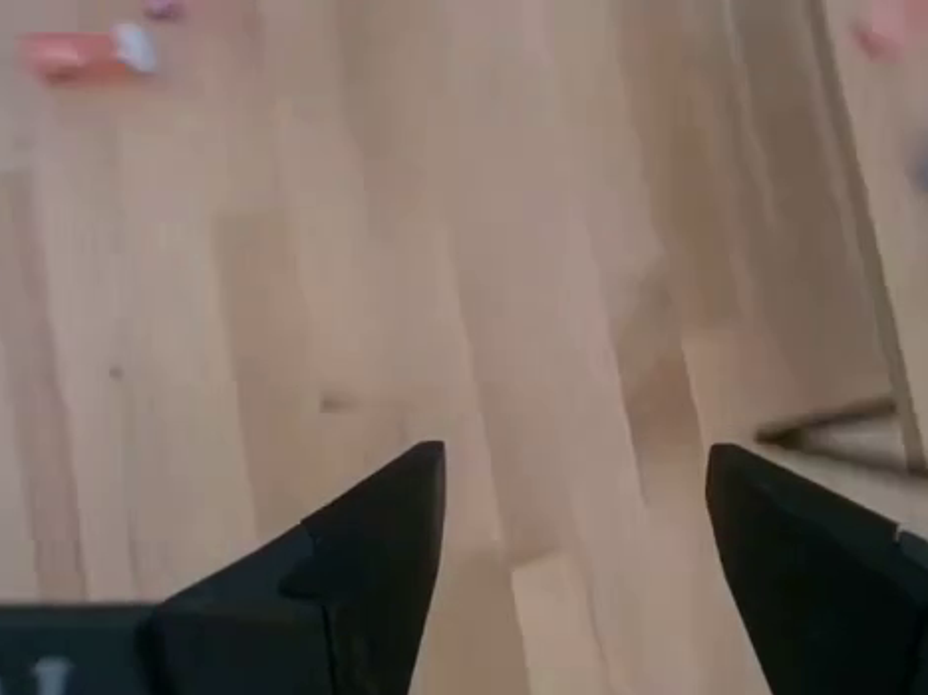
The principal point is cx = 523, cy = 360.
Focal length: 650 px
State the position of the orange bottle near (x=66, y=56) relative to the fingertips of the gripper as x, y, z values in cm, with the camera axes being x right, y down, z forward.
(-28.2, -19.8, 27.3)
